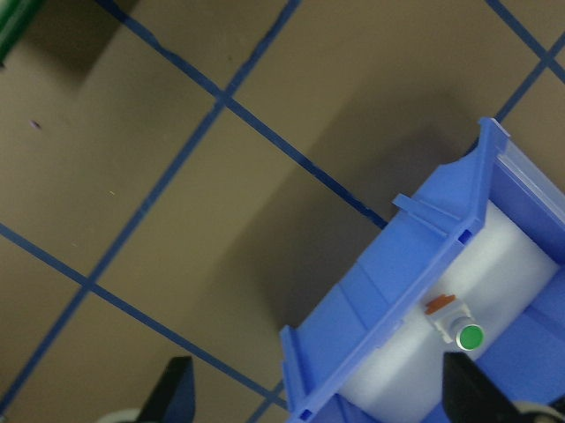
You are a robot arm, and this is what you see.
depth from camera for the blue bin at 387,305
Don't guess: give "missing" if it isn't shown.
Roughly 13 inches from the viewpoint.

